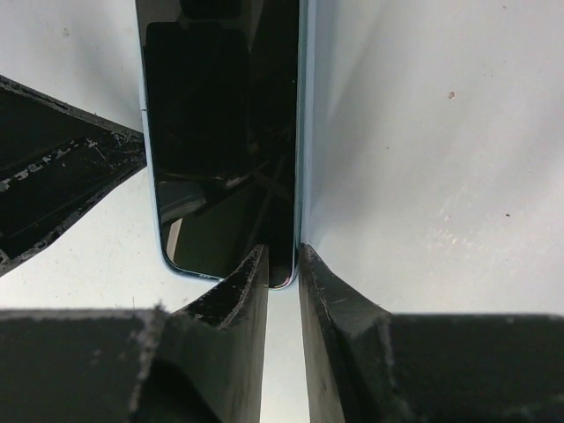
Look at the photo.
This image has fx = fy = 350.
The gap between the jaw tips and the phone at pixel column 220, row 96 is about 68 millimeters.
